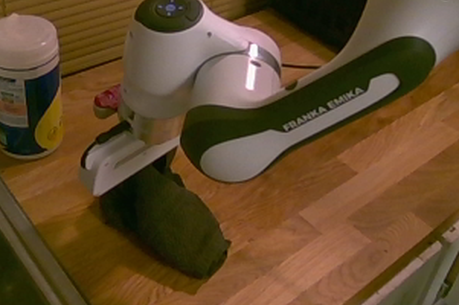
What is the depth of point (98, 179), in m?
0.724
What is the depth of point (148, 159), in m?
0.785
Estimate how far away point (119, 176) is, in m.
0.757
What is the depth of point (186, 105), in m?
0.702
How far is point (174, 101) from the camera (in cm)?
68.3
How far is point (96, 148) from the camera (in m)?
0.705
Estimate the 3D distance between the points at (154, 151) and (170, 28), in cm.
22.6
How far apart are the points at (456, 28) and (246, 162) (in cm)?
22.7
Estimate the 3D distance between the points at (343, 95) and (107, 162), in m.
0.300
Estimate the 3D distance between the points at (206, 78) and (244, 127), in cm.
8.5
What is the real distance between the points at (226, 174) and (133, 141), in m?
0.163
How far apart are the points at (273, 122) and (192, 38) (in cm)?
12.2
